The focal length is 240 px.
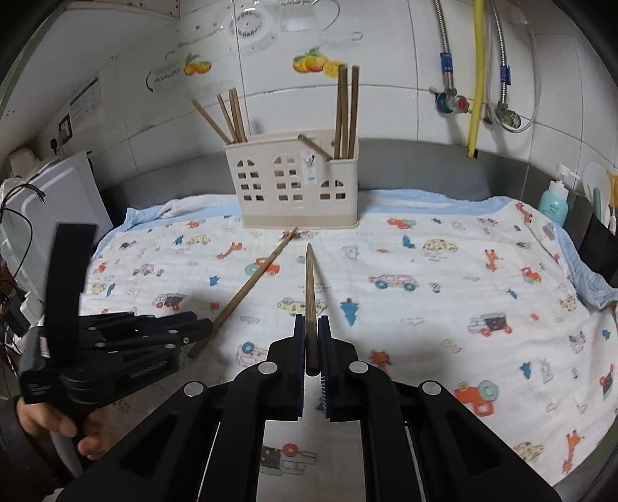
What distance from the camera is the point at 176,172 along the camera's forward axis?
0.44 m

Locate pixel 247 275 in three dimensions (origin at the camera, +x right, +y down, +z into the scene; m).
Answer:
(-0.077, 0.016, 0.293)

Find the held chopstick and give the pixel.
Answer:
[309, 286]

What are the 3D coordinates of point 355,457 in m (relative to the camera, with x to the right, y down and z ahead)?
(0.034, 0.138, 0.124)

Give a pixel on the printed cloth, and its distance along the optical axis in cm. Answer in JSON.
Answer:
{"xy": [444, 270], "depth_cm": 26.1}

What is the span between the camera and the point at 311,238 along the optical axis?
34.0cm

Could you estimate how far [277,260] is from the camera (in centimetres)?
30.9

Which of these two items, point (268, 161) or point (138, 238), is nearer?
point (268, 161)

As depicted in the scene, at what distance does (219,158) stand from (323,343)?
1.463ft

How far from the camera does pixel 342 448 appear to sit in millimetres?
131

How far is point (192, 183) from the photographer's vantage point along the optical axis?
458 millimetres

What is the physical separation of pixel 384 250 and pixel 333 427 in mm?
226

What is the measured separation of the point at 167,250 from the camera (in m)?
0.36

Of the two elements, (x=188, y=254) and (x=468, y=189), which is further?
(x=468, y=189)

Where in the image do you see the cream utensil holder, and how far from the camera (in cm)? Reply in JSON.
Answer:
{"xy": [297, 185], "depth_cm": 32.5}

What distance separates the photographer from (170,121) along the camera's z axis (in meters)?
0.39

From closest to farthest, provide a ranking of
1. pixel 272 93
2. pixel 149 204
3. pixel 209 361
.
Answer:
pixel 209 361 < pixel 272 93 < pixel 149 204

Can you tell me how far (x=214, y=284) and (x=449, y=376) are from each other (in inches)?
10.96

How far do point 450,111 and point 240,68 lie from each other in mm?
413

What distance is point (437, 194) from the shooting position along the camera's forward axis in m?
0.42
